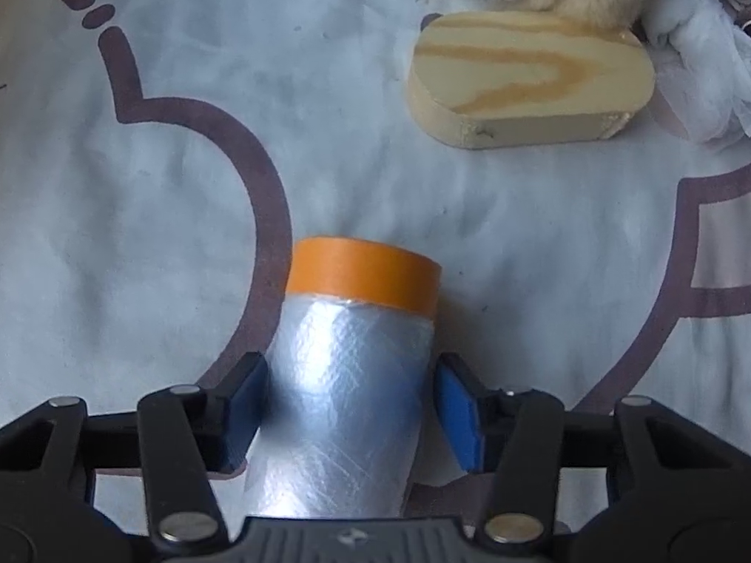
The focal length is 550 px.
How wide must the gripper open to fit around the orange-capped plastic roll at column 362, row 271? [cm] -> It measures about 1.4 centimeters.
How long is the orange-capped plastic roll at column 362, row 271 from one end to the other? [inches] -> It's about 1.5 inches long.
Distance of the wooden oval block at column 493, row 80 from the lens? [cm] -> 17.4 centimeters.
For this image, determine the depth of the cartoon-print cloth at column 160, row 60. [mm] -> Maybe 197 millimeters.
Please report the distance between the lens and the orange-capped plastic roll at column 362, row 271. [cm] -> 13.3 centimeters.
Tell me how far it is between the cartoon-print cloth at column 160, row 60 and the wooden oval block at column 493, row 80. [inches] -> They're about 4.9 inches apart.
